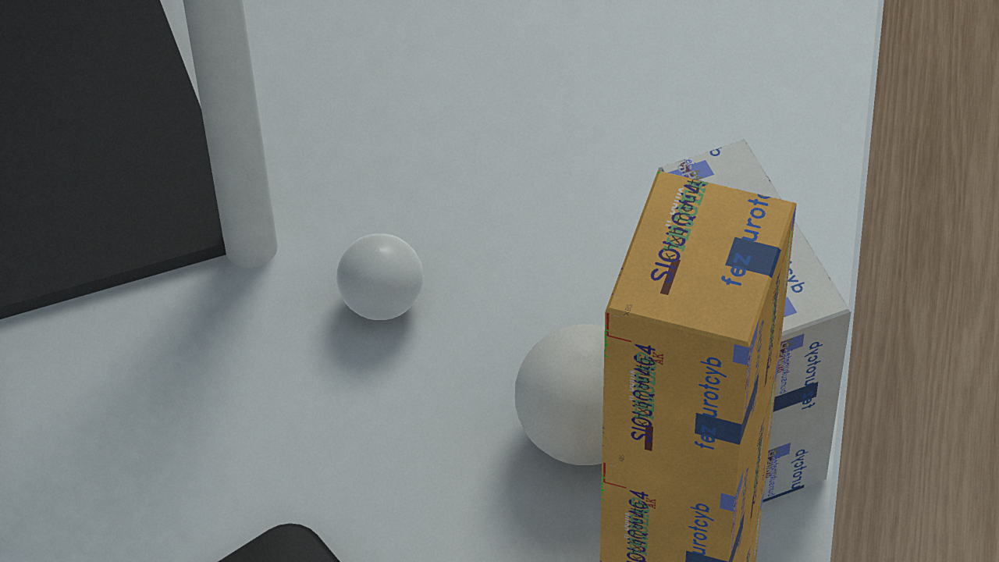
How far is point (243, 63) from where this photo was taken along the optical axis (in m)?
0.77

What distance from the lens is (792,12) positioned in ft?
2.97

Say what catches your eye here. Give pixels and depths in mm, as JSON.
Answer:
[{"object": "ball", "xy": [564, 394], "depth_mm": 762}]

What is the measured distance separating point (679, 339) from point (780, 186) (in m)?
0.25

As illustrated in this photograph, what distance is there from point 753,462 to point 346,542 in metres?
0.15

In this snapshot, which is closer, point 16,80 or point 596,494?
point 596,494

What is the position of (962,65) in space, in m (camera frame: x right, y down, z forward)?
(0.325, -0.151, 1.805)

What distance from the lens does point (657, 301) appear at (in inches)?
24.28

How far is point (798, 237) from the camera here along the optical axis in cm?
73.4

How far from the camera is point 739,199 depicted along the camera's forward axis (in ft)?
2.08

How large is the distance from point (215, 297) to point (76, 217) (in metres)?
0.06

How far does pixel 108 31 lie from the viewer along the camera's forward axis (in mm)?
899

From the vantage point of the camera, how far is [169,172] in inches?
33.84

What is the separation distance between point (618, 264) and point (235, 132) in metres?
0.14

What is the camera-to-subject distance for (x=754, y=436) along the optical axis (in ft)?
2.21

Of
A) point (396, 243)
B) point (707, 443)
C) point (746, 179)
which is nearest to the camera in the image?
point (707, 443)

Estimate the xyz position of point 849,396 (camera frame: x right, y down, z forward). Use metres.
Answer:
(0.222, 0.073, 1.636)

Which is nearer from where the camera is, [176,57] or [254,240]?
[254,240]
